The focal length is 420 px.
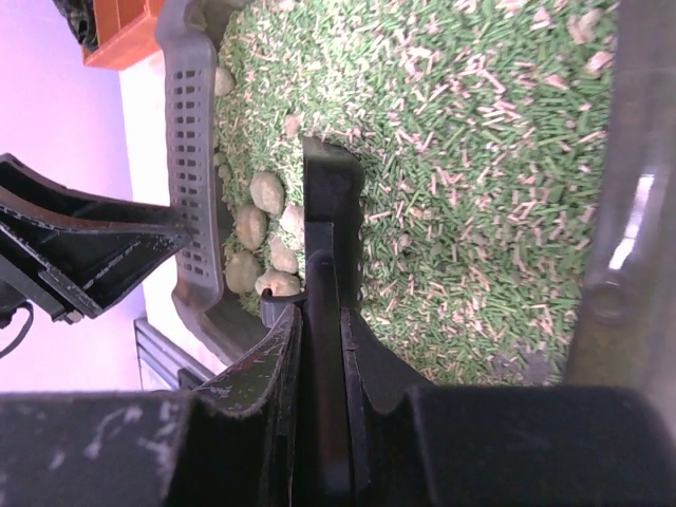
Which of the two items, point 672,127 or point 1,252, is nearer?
point 672,127

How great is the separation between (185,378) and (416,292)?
17.40 inches

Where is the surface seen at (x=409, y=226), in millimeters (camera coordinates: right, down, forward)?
(35, -15, 206)

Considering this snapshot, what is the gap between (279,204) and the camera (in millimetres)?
304

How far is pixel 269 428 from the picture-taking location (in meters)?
0.062

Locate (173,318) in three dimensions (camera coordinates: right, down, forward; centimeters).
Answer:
(-23.1, 8.6, 58.1)

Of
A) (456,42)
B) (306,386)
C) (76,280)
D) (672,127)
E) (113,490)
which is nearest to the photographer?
(113,490)

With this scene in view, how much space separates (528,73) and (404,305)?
4.99 inches

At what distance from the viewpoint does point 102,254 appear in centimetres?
27.6

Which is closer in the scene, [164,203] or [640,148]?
[640,148]

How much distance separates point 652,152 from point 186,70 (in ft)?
0.931

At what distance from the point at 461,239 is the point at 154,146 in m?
0.477

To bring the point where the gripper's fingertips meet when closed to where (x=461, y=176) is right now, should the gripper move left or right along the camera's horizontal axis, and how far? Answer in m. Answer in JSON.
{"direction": "right", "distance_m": 0.058}

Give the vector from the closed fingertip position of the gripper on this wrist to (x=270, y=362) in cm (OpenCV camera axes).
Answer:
(-1.1, 0.3, -5.7)

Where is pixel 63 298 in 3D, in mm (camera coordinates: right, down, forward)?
(-181, 27, 270)

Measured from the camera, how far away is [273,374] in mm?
85

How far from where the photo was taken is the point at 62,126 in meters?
0.617

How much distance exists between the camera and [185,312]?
12.12 inches

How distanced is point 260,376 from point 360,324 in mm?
43

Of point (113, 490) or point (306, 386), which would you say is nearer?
point (113, 490)

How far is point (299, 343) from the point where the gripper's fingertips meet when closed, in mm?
35

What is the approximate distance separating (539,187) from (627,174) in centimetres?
9.8

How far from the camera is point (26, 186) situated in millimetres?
282

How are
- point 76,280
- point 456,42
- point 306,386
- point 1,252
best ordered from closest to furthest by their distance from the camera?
point 306,386
point 456,42
point 1,252
point 76,280

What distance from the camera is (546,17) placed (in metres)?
0.150

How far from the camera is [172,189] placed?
0.320 metres

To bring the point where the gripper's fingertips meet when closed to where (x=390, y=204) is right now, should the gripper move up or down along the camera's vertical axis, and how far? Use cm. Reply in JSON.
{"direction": "up", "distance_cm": 4.6}
